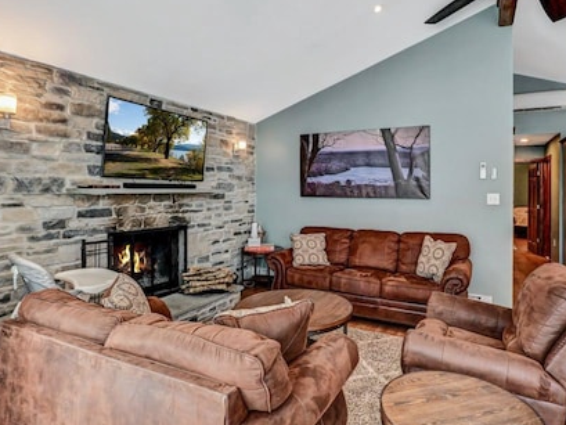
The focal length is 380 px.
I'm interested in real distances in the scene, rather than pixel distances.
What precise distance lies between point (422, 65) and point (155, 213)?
11.6ft

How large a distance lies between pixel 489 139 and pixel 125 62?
3803 mm

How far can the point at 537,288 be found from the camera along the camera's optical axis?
6.69 ft

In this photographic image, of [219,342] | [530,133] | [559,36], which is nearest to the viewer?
[219,342]

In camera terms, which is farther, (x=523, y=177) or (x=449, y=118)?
(x=523, y=177)

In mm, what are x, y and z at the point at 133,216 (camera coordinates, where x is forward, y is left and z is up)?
(3900, 1459, -27)

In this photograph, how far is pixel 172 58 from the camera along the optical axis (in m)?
3.50

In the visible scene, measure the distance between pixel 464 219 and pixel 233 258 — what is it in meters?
3.01

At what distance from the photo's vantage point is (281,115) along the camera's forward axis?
5409 millimetres

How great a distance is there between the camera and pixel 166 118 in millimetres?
3975

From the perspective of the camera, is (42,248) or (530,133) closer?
(42,248)

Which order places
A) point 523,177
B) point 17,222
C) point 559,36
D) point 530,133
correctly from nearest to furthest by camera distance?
point 17,222 < point 559,36 < point 530,133 < point 523,177

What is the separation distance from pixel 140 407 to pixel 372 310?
2.89m

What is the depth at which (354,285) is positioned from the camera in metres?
4.00

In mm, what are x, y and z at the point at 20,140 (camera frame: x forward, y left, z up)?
(2988, 1957, 553)

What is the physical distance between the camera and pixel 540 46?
4.42 metres

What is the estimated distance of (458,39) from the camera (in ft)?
13.6

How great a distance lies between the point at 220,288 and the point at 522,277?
485cm

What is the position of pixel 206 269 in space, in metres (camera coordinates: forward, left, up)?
(4.31, 0.82, -0.61)

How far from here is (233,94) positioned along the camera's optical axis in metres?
4.53

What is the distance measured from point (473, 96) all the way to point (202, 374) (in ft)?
13.6

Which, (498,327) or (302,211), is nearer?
(498,327)

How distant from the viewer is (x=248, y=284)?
5.44 m
